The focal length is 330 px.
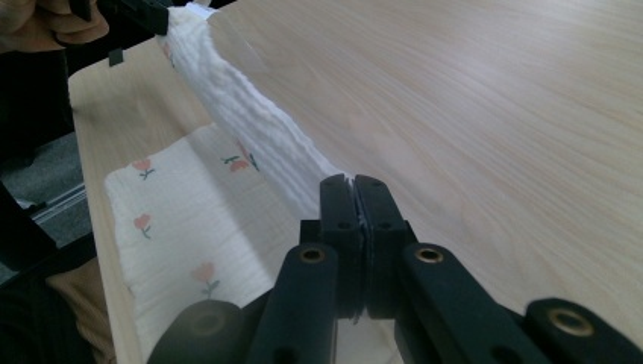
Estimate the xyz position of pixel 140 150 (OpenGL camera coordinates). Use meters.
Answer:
(-0.186, 0.032, -0.338)

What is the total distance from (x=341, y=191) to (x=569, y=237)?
0.644ft

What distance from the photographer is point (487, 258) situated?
0.213 meters

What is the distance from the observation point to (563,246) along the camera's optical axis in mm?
210

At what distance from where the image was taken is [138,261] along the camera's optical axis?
0.253m

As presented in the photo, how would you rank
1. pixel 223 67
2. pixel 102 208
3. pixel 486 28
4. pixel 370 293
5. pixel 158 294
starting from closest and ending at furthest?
pixel 370 293 → pixel 223 67 → pixel 158 294 → pixel 102 208 → pixel 486 28

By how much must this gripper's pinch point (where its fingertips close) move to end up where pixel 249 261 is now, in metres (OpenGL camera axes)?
(-0.060, -0.051, -0.125)

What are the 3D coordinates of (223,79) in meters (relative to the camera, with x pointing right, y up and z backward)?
(-0.061, 0.064, -0.208)

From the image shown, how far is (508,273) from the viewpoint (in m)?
0.205

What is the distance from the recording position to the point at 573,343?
0.048 metres

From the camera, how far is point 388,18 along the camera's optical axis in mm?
420

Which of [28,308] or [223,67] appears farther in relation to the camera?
[28,308]

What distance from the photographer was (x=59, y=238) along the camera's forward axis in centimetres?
117.1

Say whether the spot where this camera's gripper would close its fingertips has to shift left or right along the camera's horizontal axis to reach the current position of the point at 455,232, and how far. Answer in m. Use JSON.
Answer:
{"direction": "right", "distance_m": 0.084}

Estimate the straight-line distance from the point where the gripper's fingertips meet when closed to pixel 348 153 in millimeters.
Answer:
178

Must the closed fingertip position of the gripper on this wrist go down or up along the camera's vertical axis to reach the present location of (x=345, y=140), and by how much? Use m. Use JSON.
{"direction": "up", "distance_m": 0.044}

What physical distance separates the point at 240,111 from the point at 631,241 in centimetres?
25.5

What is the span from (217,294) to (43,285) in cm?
25.5

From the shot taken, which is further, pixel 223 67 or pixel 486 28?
pixel 486 28

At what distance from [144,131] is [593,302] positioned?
40.7cm

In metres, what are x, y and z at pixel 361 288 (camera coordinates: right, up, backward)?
(0.010, -0.027, -0.083)

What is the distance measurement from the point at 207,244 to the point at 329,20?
0.342 metres

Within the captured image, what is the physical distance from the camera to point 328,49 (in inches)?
15.63

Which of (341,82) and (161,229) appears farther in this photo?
(341,82)

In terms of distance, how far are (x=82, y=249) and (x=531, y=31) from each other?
0.641 meters

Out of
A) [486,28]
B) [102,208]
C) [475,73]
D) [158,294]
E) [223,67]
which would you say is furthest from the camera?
[486,28]

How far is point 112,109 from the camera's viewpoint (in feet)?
1.301
